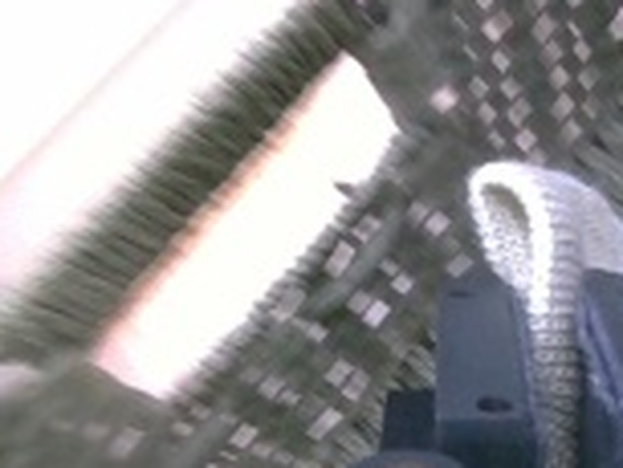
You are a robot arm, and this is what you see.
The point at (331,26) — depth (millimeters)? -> Approximately 174 millimeters.
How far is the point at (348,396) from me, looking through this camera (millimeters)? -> Approximately 233 millimeters.
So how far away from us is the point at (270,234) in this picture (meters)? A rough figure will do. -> Approximately 0.20 meters.
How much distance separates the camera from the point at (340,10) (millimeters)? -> Approximately 174 millimeters.
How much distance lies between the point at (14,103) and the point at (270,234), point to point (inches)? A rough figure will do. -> Approximately 9 inches.
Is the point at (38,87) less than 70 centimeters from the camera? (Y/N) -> Y.
